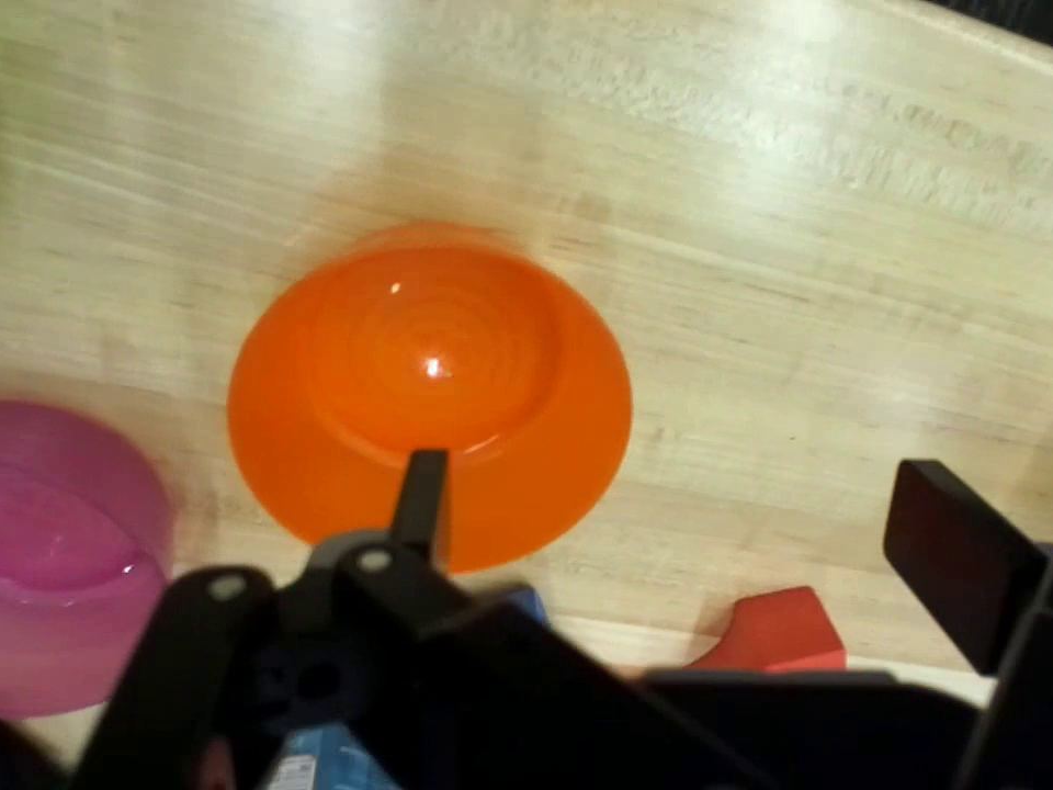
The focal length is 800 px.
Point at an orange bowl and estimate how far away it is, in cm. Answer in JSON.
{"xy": [429, 347], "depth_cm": 27.4}
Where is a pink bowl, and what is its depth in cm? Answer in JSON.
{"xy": [0, 514], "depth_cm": 28.5}
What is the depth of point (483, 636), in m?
0.090
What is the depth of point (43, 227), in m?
0.245
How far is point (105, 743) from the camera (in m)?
0.080
